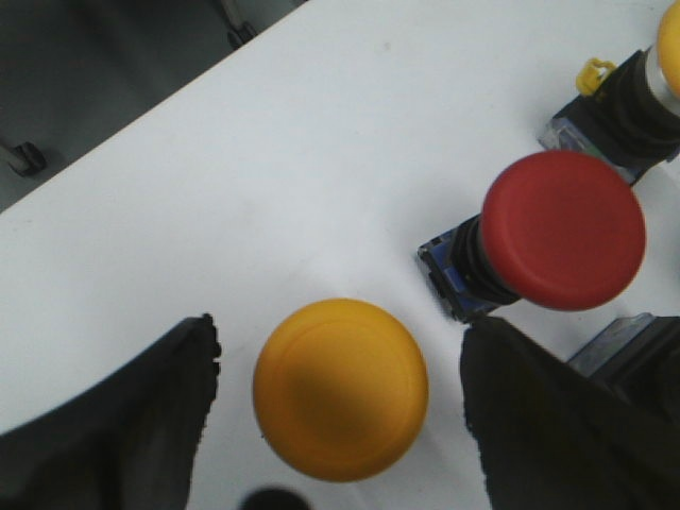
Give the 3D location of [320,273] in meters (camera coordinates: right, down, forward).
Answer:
(-0.008, 0.016, 0.192)

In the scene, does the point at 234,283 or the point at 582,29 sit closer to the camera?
the point at 234,283

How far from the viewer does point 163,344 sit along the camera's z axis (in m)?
0.101

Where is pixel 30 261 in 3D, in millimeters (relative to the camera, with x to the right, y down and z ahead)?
(-111, 11, 188)

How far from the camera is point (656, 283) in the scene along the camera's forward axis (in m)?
0.197

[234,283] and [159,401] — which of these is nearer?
[159,401]

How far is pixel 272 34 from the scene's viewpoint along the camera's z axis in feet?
0.688

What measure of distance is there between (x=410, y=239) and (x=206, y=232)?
76 millimetres

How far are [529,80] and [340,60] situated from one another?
0.076 meters

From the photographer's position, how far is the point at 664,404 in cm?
14.2

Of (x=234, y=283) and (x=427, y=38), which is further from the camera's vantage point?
(x=427, y=38)

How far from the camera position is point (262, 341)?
0.186 metres

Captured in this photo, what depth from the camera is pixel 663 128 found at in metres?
0.154

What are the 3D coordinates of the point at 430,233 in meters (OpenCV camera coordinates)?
(0.034, 0.001, 0.197)

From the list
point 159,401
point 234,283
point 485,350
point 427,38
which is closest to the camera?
point 159,401

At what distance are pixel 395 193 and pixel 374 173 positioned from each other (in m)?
0.011

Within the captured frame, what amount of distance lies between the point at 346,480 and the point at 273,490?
79mm

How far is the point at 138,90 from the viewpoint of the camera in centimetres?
98.1

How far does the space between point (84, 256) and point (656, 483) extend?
18.3cm

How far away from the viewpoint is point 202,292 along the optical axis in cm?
18.9

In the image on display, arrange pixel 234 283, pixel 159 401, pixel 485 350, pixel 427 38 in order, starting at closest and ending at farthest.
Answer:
pixel 159 401 → pixel 485 350 → pixel 234 283 → pixel 427 38

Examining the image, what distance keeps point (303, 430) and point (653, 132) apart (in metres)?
0.134

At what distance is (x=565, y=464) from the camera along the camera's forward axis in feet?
0.250
